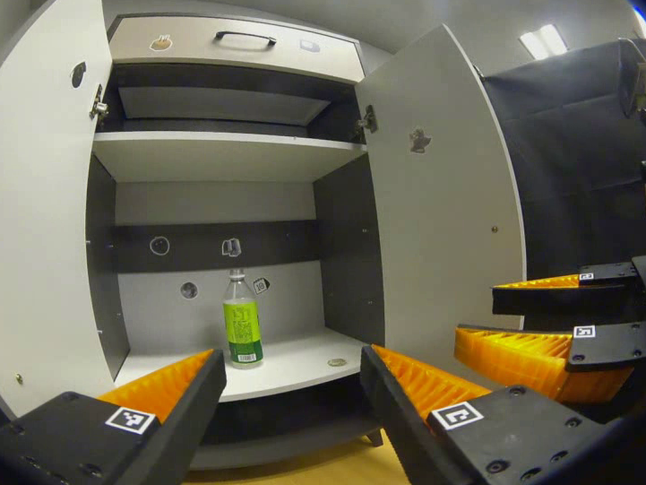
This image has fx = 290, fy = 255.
Query: distance the bottle seen at x=243, y=318 and the spot at pixel x=209, y=338
Result: They're about 8.0 in apart.
Query: camera to the bottle seen at x=243, y=318 distance pls
Result: The bottle seen at x=243, y=318 sits about 18.7 in away.
Query: Distance from the spot at pixel x=126, y=204 to the spot at pixel x=155, y=236?
Result: Best guess: 4.2 in.
Query: please estimate depth for the spot at pixel x=209, y=338
Result: Estimated at 23.6 in.
